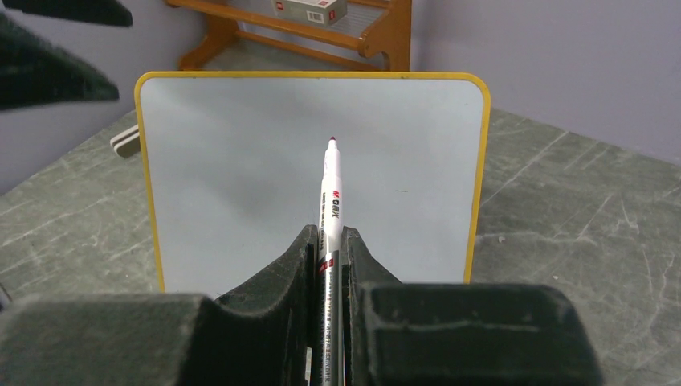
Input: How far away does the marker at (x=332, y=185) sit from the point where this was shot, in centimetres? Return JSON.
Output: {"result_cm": 16.2}
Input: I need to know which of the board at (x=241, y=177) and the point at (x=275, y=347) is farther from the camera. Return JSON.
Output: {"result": "board at (x=241, y=177)"}
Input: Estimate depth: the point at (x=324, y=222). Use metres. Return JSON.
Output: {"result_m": 0.148}
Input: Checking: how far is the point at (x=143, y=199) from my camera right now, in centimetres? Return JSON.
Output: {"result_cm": 58.3}
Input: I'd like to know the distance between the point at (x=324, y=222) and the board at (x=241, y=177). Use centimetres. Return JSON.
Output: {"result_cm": 23.1}
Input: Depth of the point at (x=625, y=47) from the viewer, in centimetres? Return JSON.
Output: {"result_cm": 46.0}
